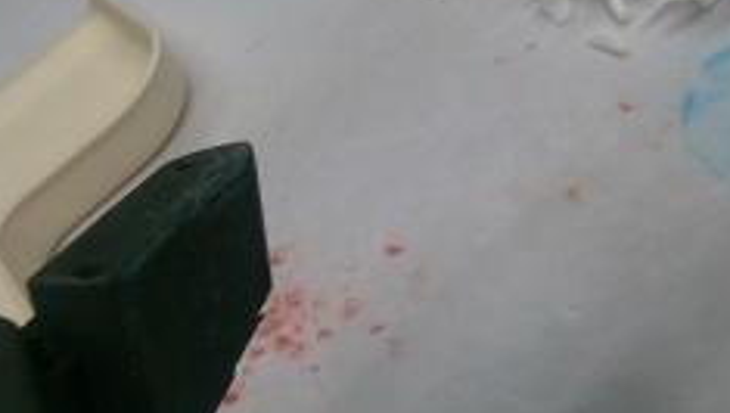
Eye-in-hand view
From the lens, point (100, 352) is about 0.07 meters away.
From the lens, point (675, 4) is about 0.18 meters away.
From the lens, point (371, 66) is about 0.21 meters away.
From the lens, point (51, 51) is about 0.28 meters away.
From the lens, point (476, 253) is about 0.16 meters away.
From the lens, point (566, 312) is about 0.14 meters away.
